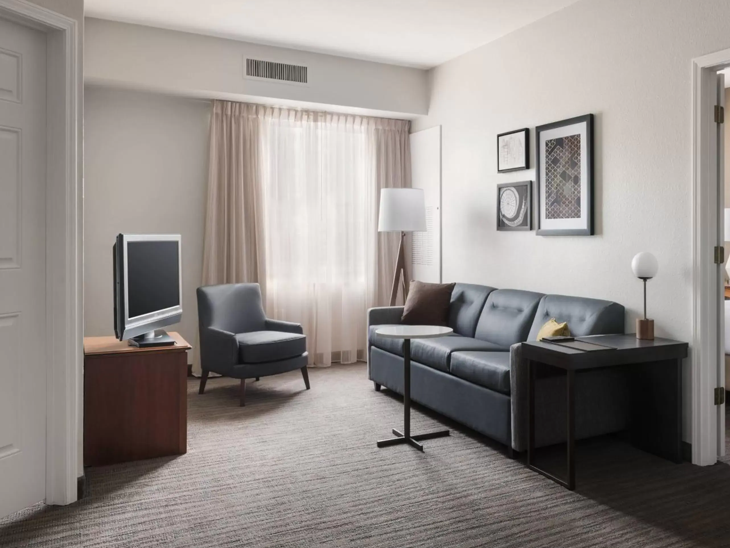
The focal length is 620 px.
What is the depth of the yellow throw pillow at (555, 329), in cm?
367.4
